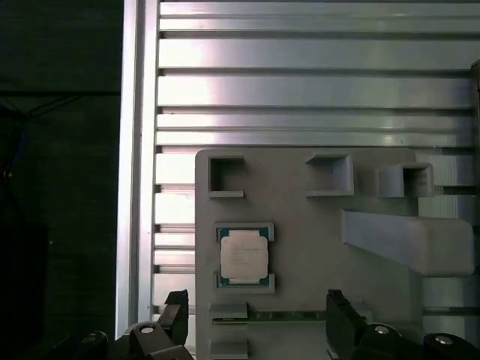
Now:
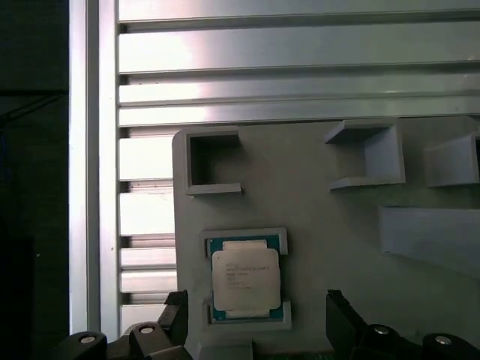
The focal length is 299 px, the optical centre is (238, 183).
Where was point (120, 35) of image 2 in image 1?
[159, 77]
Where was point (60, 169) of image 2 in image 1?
[74, 163]
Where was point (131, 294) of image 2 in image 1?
[161, 266]
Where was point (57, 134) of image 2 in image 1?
[73, 131]
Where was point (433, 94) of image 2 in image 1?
[385, 130]
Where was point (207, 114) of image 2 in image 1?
[220, 138]
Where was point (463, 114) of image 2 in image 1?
[406, 145]
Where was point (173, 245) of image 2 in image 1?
[193, 232]
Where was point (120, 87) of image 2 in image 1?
[158, 115]
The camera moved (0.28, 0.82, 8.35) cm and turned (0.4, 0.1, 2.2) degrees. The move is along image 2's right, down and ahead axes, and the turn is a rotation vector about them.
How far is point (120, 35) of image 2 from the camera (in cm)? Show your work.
In image 1: (159, 77)
Lens distortion: small
Without the rotation = (159, 77) rotated by (-0.4, -0.1, -2.2) degrees = (155, 82)
Shift in y = 82 - 35 = 47 px
Pixels from centre = 82 - 183 = -101 px
Depth = (focal length * move down - pixels from centre * move ahead) / shift = (299 * 0.82 - (-101) * 8.35) / 47 = (245.18 - (-843.35)) / 47 = 1088.53 / 47 = 23.2 cm
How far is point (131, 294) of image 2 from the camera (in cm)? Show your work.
In image 1: (161, 266)
Lens distortion: small
Without the rotation = (161, 266) rotated by (-0.4, -0.1, -2.2) degrees = (164, 271)
Shift in x = 164 - 131 = 33 px
Pixels from centre = 164 - 238 = -74 px
Depth = (focal length * move right - pixels from centre * move ahead) / shift = (299 * 0.28 - (-74) * 8.35) / 33 = (83.72 - (-617.9)) / 33 = 701.62 / 33 = 21.3 cm
